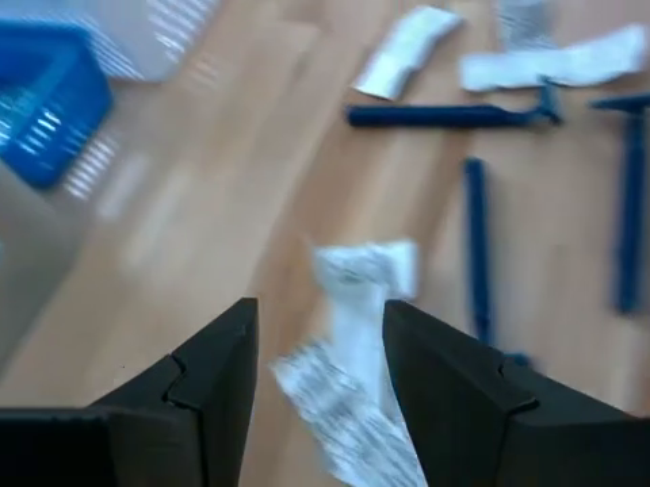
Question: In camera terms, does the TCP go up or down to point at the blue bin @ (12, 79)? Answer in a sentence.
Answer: The answer is up.

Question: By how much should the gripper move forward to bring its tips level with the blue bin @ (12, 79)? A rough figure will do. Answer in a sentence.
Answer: It's 32 cm.

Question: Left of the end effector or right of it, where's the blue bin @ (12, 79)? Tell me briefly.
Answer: Looks like left.

